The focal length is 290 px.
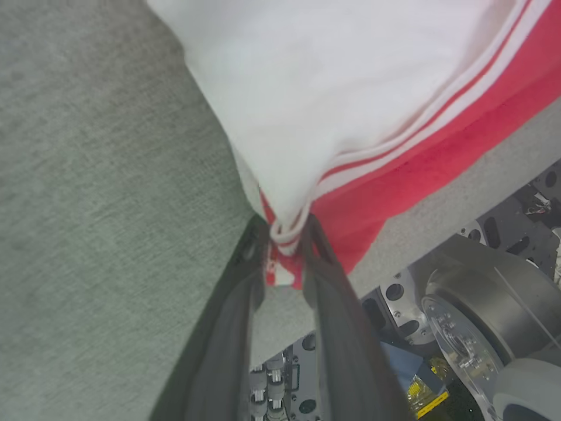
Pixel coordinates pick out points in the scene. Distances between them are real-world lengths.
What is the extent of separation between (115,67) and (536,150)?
0.688 ft

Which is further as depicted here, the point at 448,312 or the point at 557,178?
the point at 557,178

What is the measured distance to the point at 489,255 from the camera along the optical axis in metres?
0.335

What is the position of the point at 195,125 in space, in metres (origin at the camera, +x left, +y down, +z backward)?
(0.028, -0.028, -0.094)

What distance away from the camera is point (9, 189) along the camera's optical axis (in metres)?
0.087

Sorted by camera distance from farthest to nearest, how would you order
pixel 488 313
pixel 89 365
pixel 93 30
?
pixel 488 313 → pixel 89 365 → pixel 93 30

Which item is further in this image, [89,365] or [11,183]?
[89,365]

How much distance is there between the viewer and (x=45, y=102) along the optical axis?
0.270 feet

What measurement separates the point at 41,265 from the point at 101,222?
0.025m

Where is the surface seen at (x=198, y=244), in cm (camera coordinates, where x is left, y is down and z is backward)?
(3.1, 1.3, -11.2)

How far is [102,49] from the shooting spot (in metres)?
0.081

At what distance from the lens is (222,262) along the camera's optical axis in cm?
11.7

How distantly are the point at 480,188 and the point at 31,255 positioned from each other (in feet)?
0.667

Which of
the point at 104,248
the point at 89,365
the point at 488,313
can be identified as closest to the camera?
the point at 104,248

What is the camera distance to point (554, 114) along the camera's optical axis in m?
0.147

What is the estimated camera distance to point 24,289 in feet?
0.324

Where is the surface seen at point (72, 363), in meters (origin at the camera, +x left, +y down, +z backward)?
(0.084, 0.062, -0.118)

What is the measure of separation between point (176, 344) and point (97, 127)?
94mm

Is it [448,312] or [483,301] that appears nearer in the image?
[483,301]

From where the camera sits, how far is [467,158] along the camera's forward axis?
0.419ft

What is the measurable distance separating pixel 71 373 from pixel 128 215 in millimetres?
78

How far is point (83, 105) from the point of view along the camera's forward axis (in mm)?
84

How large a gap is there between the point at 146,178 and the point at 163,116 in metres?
0.021
